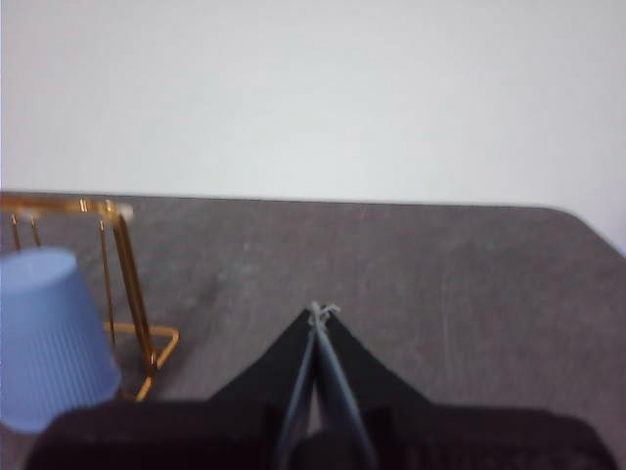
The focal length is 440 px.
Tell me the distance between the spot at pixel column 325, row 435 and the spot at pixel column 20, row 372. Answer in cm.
approx 27.5 cm
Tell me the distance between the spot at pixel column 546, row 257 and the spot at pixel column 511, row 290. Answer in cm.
approx 11.4 cm
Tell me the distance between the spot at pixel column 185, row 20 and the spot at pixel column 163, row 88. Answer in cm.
approx 11.0 cm
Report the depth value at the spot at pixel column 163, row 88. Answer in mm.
It's roughly 705 mm from the lens.
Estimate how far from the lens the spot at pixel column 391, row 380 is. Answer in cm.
I'd estimate 8.9 cm.
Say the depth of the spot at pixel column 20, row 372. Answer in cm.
The camera is 28.7 cm from the spot at pixel column 20, row 372.
